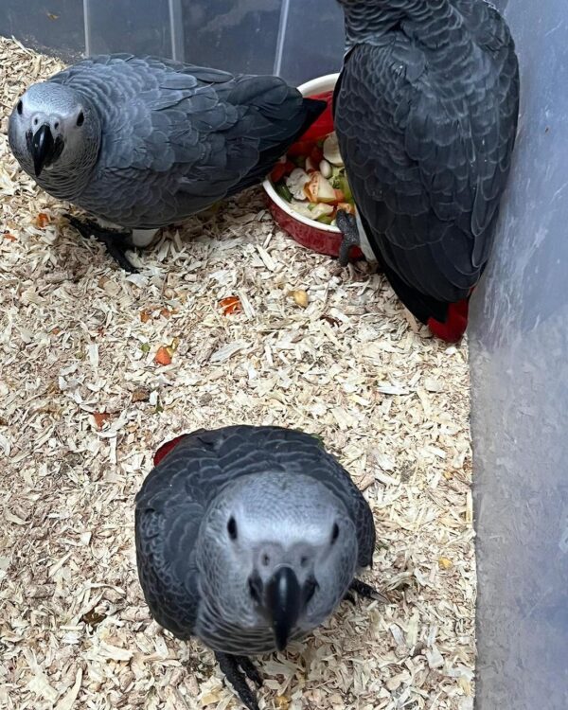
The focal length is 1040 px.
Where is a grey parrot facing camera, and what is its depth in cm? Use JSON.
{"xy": [150, 139], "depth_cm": 85.3}
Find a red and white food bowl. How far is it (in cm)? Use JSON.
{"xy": [283, 208], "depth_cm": 92.7}
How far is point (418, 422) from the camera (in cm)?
86.6
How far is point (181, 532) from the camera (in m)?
0.689
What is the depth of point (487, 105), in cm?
78.4
